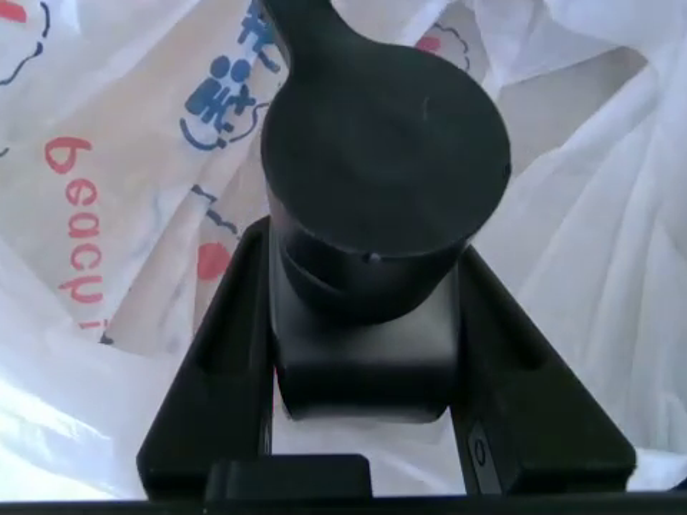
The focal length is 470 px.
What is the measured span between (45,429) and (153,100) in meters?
0.13

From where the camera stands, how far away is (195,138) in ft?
0.63

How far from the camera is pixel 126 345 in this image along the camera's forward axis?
17.7 cm

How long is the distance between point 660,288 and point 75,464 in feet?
0.62

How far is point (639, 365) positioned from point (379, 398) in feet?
0.37

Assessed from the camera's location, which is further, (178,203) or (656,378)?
(178,203)

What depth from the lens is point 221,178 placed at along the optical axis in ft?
0.66

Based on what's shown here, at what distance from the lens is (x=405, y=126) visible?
6.2cm

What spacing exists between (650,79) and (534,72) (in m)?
0.05

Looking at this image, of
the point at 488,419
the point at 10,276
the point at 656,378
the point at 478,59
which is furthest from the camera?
the point at 478,59

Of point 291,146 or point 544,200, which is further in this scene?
point 544,200

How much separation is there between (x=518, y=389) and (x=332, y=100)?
2.19 inches

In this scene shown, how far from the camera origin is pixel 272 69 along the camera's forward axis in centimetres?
20.4

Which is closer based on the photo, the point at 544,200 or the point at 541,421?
the point at 541,421

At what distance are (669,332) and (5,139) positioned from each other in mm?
232

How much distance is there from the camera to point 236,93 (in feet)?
0.65

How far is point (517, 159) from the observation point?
8.63 inches

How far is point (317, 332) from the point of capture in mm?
83

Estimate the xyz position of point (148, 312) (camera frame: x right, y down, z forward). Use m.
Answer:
(-0.079, 0.022, 0.183)

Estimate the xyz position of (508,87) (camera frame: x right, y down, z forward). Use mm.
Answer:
(81, -84, 236)

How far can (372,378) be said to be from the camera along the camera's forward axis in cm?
8.5

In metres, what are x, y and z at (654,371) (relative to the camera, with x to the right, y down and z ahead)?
(0.098, 0.036, 0.154)

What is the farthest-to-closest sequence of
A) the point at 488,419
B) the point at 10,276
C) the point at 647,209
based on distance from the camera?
the point at 647,209 → the point at 10,276 → the point at 488,419
